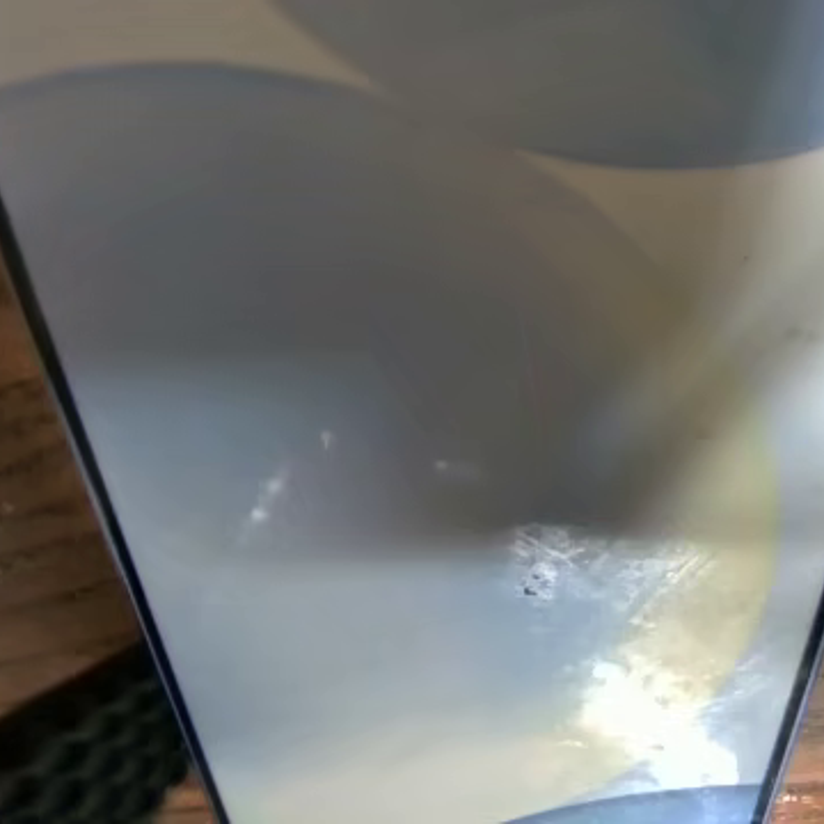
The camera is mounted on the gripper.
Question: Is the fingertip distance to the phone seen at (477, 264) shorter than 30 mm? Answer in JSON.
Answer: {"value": false}

